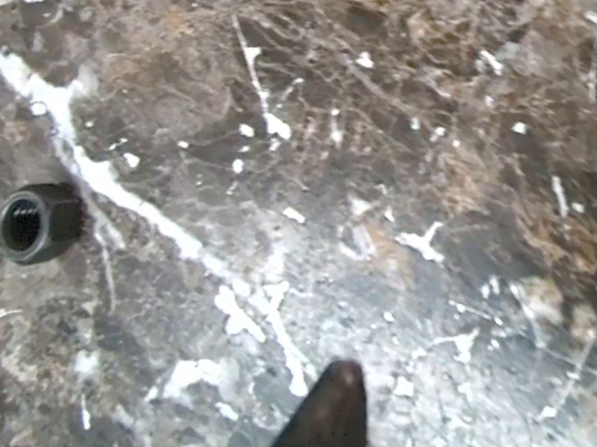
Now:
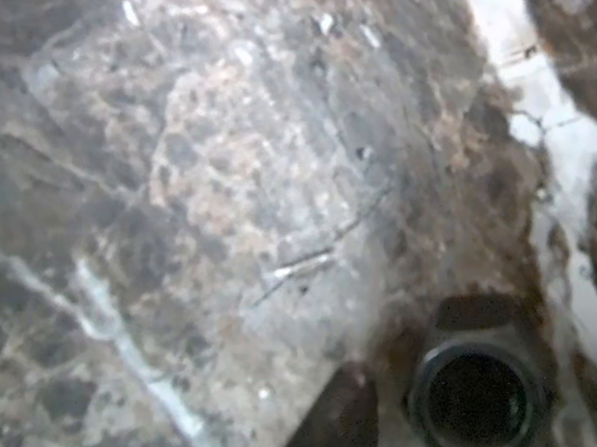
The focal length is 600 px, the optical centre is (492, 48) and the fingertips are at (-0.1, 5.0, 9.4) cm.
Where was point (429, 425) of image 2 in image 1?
[11, 250]
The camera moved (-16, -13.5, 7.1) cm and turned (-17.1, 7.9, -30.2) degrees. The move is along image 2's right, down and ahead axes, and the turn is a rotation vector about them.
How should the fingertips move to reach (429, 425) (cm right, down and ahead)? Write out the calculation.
In image 1: (11, 250)
Lens distortion: small
With the camera's turn undone = (11, 250) rotated by (17.1, -7.9, 30.2) degrees = (-141, -242)
Parallax in y = -242 − 425 = -667 px
Pixels from centre = -242 − 48 = -290 px
Depth = (focal length × move down − pixels from centre × move ahead) / parallax = (600 × (-13.5) − (-290) × 7.1) / (-667) = (-8100 − (-2059)) / (-667) = -6041 / (-667) = 9.1 cm
Right of the camera ≈ -1.0 cm
Down from the camera ≈ 5.4 cm
Offset = (right, down, depth) − fingertips = (-1.0, 5.4, 9.1) − (-0.1, 5.0, 9.4) = (-0.9, 0.4, -0.3) cm
Would closing now pinch that exact spot? yes
